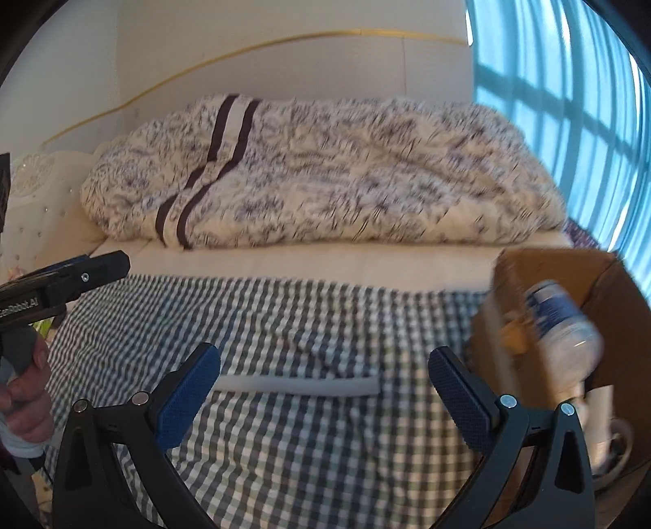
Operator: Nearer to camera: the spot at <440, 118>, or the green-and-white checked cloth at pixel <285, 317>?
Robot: green-and-white checked cloth at pixel <285, 317>
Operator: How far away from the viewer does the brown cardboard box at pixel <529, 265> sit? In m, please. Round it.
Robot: 0.19
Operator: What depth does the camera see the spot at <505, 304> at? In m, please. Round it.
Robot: 0.17
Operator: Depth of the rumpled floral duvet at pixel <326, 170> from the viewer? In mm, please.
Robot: 580
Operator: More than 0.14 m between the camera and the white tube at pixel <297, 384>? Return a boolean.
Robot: true
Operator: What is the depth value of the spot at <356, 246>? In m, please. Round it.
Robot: 0.47
